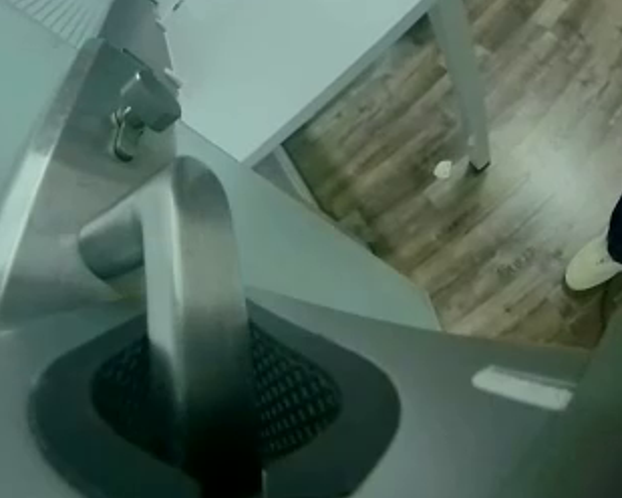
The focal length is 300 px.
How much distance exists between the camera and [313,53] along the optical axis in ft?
1.360

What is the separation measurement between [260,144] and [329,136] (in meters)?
0.855

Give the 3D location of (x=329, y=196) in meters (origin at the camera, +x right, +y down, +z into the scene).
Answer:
(0.071, -0.189, 1.155)

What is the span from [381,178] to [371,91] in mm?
388

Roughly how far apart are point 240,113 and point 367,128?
0.782 metres

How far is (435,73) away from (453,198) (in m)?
0.484

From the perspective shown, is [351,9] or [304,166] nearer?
[351,9]

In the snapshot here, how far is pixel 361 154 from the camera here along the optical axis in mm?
1128

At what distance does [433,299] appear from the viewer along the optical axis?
92.2 centimetres

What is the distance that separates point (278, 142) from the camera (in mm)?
438

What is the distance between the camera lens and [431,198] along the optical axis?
0.975 m

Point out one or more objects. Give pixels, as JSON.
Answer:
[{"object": "handle", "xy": [190, 275]}]

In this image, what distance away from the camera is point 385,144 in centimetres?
108.4

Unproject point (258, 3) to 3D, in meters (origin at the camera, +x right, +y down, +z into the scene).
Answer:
(-0.086, -0.555, 0.538)

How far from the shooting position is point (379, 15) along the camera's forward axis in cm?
36.4

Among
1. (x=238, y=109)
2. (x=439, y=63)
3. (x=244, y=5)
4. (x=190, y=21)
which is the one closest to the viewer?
(x=238, y=109)

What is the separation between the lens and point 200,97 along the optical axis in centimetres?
54.7

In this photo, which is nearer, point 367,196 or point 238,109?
point 238,109
